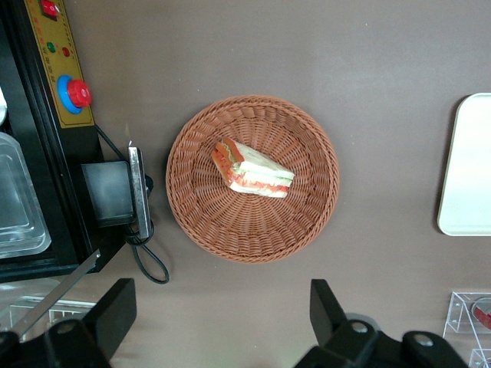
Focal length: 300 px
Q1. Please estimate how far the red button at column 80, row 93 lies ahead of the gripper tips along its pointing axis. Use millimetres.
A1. 326 millimetres

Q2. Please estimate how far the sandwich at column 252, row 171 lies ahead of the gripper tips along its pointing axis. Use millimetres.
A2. 274 millimetres

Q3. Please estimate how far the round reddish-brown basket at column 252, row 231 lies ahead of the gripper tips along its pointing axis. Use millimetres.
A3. 397 millimetres

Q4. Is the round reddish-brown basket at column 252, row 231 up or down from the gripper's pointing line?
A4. down

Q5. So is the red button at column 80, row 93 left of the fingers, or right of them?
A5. left

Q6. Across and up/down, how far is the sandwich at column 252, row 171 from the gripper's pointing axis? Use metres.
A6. right: 0.021 metres and up: 0.031 metres

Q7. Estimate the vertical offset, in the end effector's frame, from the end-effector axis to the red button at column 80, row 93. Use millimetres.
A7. up: 147 millimetres

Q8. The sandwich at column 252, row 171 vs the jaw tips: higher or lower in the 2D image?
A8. higher

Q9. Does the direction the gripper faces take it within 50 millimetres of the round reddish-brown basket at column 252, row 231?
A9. no

